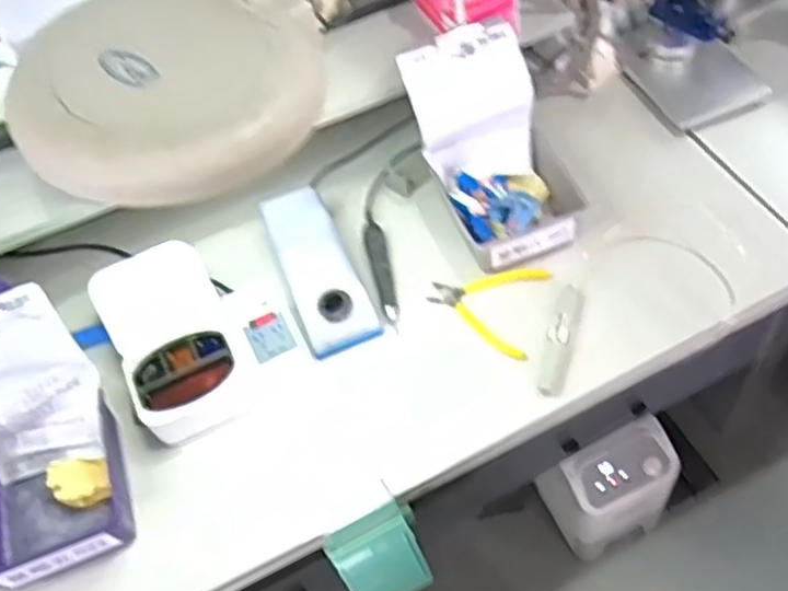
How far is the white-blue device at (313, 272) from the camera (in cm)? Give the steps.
Edges: (285, 193), (350, 346)
True span parallel to the image plane ≈ 20.5 cm
Span in pixels = √((350 − 285)² + (346 − 193)²) = 166 px
Focal length ≈ 730 px
Distance = focal length × true span ÷ span in pixels = 730 × 20.5 ÷ 166 = 90.2 cm
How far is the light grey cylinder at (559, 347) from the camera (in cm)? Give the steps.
Edges: (572, 284), (545, 396)
True span parallel to the image plane ≈ 13.6 cm
Span in pixels = √((572 − 545)² + (396 − 284)²) = 115 px
Distance = focal length × true span ÷ span in pixels = 730 × 13.6 ÷ 115 = 86.3 cm
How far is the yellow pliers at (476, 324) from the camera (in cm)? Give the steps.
Edges: (426, 297), (552, 275)
True span parallel to the image plane ≈ 15.4 cm
Span in pixels = √((552 − 426)² + (297 − 275)²) = 128 px
Distance = focal length × true span ÷ span in pixels = 730 × 15.4 ÷ 128 = 87.8 cm
